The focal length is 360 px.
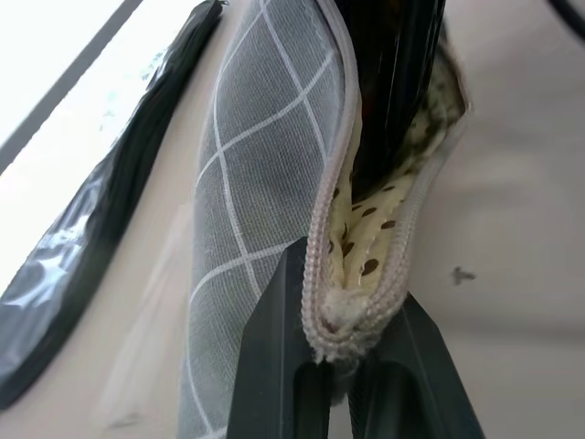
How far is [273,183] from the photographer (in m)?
0.108

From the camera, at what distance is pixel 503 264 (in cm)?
12.5

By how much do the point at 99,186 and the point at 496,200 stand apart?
42.6 cm

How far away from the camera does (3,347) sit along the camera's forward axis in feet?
1.213

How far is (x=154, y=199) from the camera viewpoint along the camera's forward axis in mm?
372

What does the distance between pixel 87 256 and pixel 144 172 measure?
0.117 metres

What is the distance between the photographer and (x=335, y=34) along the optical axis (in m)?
0.097

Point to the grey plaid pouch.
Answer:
(264, 174)

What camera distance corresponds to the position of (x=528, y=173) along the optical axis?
0.136 meters

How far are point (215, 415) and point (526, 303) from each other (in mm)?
102

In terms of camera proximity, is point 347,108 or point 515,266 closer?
point 347,108

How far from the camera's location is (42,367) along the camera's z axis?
325 mm

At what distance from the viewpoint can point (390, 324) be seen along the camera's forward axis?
6.3cm

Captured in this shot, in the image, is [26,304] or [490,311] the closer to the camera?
[490,311]

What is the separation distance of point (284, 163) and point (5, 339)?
0.431 metres

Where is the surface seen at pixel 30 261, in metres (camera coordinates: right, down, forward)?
(-0.346, 0.052, 0.470)

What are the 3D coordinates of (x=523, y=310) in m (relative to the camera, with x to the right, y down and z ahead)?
(0.074, 0.029, 0.115)
